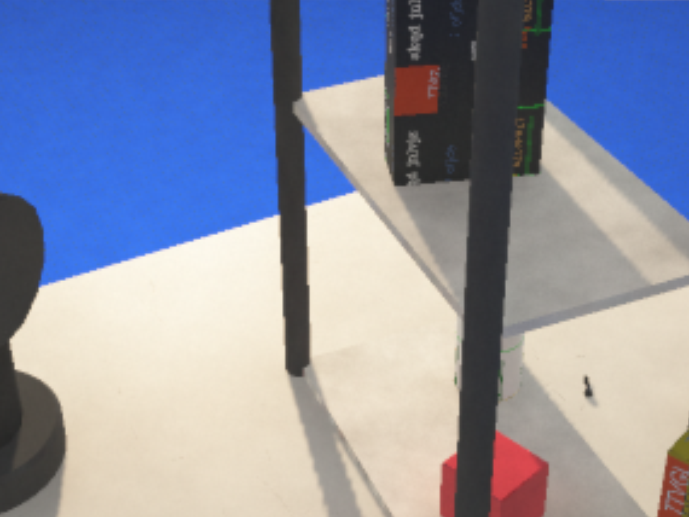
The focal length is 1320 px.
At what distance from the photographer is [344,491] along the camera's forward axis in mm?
986

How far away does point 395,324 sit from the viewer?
1145 millimetres

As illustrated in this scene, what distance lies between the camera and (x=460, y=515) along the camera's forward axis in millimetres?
799

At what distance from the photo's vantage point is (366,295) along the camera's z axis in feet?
3.87

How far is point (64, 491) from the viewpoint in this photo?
3.236ft

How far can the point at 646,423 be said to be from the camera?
1043 millimetres

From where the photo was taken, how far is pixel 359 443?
1.01 m

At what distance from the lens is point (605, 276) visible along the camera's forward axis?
768 millimetres

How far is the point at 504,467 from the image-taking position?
920 mm
